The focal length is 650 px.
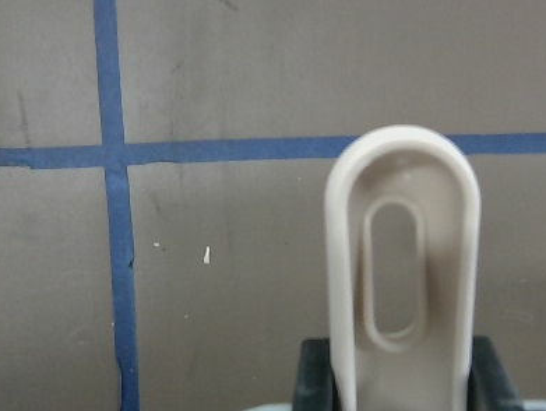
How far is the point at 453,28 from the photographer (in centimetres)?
29.5

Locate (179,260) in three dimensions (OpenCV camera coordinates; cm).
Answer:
(-4.2, 2.5, 30.6)

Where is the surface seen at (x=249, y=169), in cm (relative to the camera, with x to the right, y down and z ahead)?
(-1.1, -1.6, 30.3)

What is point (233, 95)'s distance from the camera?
302 mm

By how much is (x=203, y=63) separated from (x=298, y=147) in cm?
5.7

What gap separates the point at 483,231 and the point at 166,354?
0.517 feet

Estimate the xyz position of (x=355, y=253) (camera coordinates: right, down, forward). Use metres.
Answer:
(0.019, 0.011, 0.148)

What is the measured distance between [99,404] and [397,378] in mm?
194

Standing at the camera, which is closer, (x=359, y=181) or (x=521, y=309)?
(x=359, y=181)

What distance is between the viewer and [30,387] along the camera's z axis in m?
0.311

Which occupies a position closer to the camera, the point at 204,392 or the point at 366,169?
the point at 366,169

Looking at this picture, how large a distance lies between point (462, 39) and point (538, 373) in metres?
0.162

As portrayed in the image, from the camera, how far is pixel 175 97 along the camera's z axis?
0.303m

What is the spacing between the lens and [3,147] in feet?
1.011

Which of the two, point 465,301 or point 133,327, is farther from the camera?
point 133,327

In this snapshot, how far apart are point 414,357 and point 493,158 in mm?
168

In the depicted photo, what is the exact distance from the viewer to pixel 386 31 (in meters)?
0.297

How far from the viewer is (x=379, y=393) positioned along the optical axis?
0.158m

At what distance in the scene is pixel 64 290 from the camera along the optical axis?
0.309m

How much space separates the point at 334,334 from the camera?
0.440ft

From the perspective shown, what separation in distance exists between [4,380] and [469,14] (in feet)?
0.889
